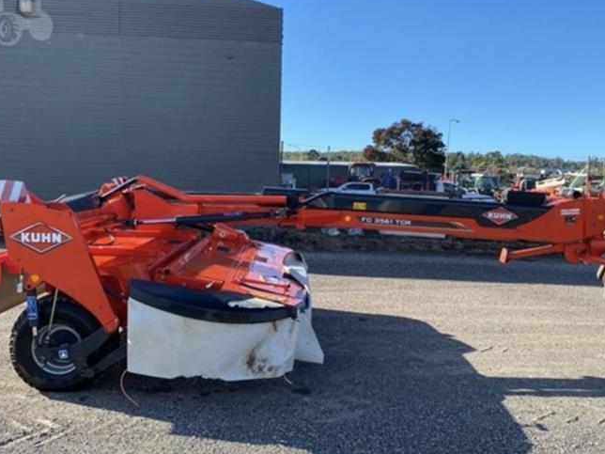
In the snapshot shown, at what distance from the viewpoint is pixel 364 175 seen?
1493 inches

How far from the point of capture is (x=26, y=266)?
12.6 feet

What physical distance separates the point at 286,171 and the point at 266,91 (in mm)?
21006

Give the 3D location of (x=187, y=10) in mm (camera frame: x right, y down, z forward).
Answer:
(-3038, -5703, 15505)

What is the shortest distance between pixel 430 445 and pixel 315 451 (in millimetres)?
667

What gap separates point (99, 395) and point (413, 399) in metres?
2.13

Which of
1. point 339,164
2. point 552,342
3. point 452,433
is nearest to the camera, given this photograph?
point 452,433

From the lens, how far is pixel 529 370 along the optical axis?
4.72 m

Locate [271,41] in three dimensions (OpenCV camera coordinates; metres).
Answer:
(-0.84, -4.92, 15.66)

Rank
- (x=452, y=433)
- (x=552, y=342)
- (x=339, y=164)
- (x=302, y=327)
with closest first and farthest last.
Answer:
(x=452, y=433), (x=302, y=327), (x=552, y=342), (x=339, y=164)

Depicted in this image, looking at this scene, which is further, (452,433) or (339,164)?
(339,164)

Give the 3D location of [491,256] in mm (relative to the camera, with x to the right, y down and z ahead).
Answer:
(3540, 544, 11137)

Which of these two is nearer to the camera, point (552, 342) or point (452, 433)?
point (452, 433)

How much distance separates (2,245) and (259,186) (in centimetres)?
661

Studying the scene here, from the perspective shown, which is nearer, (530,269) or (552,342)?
(552,342)

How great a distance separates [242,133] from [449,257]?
7123mm

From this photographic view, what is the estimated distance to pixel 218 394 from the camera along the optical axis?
4053 mm

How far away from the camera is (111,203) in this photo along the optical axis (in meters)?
4.47

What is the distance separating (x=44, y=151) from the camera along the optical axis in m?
15.4

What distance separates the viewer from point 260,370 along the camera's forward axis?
382 cm

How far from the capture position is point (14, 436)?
11.0ft

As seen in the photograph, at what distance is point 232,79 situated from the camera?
614 inches

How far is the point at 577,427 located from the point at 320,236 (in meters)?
8.34
